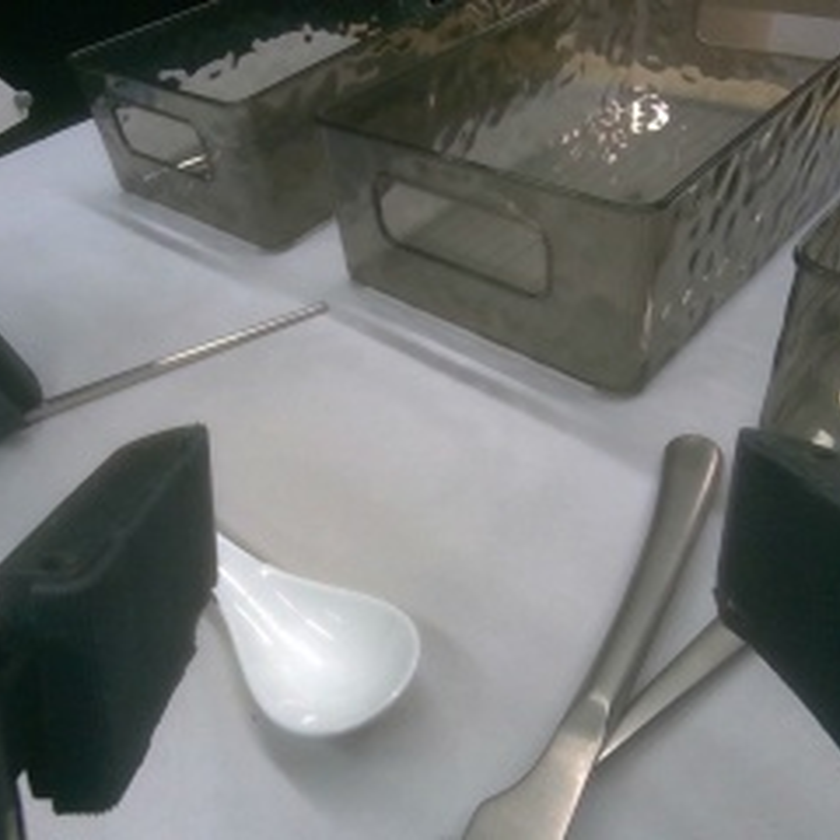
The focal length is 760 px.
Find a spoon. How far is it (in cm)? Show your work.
Location: (323, 638)
Edge pixels: (270, 719), (323, 586)
Size in the image = √((323 − 270)² + (719 − 586)²) = 143 px
Real size ≈ 4.1 cm
Depth = focal length × real size / size in the image = 760 × 4.1 / 143 = 21.8 cm
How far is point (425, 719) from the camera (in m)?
0.20
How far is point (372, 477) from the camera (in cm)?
26.3
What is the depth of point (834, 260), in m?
0.22
